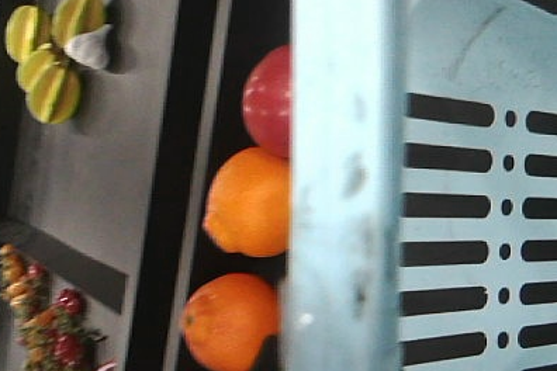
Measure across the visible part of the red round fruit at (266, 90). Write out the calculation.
Actual size ≈ 7.5 cm
Edges: (266, 55), (266, 149)
Size in the image = 149 - 55 = 94 px
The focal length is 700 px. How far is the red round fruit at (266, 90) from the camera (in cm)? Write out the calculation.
Distance from the camera = focal length * actual size / size in the image = 700 * 7.5 / 94 = 55.9 cm
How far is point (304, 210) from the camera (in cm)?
8.0
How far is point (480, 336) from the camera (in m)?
0.268
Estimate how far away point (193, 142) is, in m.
0.745
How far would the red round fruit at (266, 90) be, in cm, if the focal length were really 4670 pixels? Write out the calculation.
Distance from the camera = focal length * actual size / size in the image = 4670 * 7.5 / 94 = 372.6 cm
